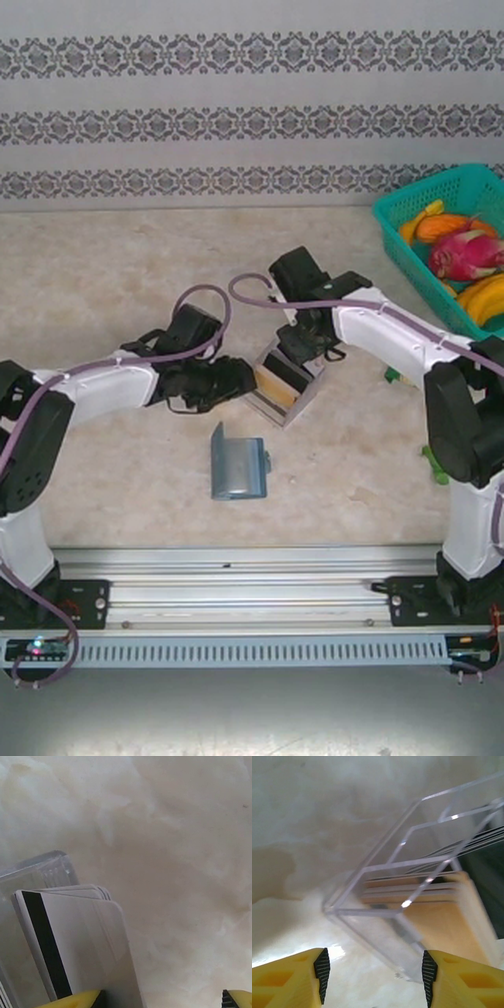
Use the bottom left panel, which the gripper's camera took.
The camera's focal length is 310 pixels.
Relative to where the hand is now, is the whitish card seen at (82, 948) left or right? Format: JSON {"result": "left"}
